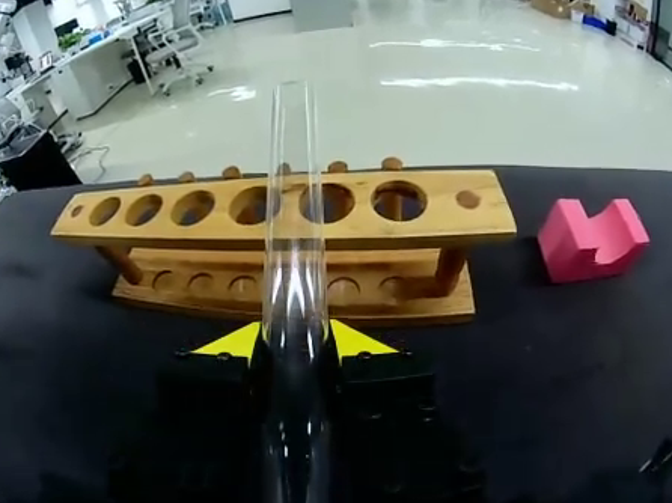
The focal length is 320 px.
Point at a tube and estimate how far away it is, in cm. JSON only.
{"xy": [296, 438], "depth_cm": 8.1}
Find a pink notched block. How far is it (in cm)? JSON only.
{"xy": [562, 235], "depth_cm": 14.9}
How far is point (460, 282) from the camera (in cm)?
16.5
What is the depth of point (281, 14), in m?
4.124
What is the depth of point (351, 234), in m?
0.113
